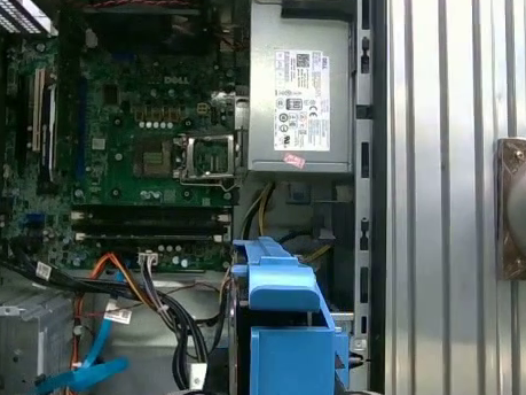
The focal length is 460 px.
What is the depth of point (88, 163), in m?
0.481
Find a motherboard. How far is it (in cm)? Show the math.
Pixel: (122, 160)
Opposite edges: (5, 146), (238, 161)
Apparent span = sqrt((238 - 5)^2 + (161 - 146)^2) = 233 px
Physical span ≈ 24.8 cm
Depth = focal length * physical span / apparent span = 460 * 24.8 / 233 = 49.0 cm
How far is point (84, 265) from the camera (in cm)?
47.7
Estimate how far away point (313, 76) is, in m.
0.348
